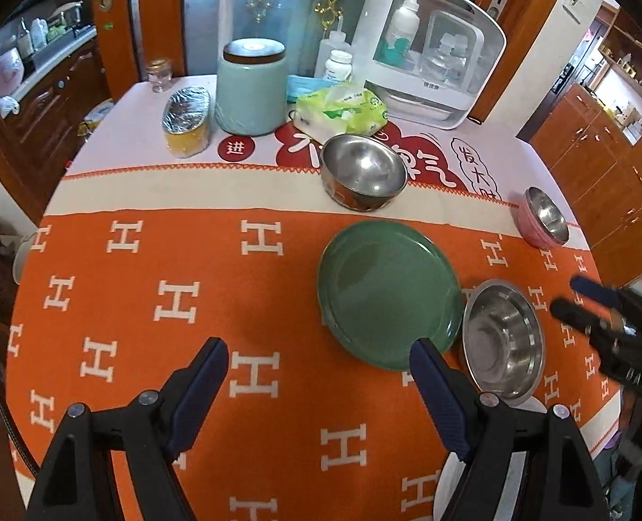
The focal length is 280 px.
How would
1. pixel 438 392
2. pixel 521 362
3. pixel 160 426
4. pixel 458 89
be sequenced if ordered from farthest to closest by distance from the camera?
pixel 458 89
pixel 521 362
pixel 438 392
pixel 160 426

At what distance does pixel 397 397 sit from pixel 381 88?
0.491 metres

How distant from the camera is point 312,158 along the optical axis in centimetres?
39.1

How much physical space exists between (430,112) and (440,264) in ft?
1.158

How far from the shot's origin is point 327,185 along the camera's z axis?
1.078 feet

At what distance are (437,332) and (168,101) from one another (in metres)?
0.507

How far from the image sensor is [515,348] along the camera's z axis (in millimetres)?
292

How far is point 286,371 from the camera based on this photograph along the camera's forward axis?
9.86 inches

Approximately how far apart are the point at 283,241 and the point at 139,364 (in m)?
0.208

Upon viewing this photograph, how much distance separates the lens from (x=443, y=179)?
43.6 cm

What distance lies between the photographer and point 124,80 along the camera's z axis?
45.3 centimetres

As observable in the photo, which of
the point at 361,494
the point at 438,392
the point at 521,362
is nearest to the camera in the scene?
the point at 438,392

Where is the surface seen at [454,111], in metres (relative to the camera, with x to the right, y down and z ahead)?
(0.283, -0.316, 0.480)

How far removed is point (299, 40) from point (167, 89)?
0.983 feet

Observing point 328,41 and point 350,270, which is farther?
point 328,41

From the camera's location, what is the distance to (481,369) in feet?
0.940

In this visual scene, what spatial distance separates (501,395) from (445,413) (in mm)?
268

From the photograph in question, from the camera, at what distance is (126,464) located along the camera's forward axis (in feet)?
0.546

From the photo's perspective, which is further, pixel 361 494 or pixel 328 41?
pixel 328 41

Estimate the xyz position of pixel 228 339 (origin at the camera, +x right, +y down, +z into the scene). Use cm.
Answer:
(-9.0, 7.7, 25.4)

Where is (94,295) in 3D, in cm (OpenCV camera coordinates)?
(-25.7, 3.7, 23.8)

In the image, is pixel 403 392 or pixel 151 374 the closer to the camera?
pixel 151 374

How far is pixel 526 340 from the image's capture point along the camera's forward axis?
11.20 inches
